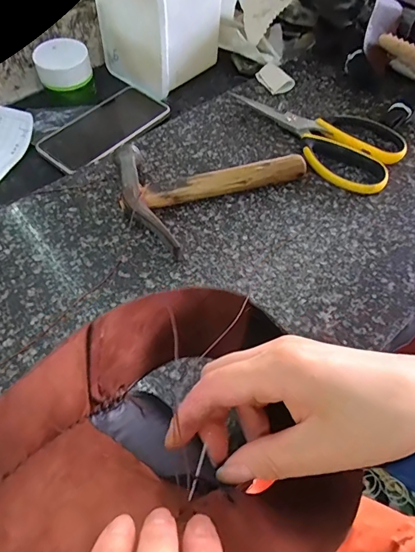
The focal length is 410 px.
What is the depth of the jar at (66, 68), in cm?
51.8
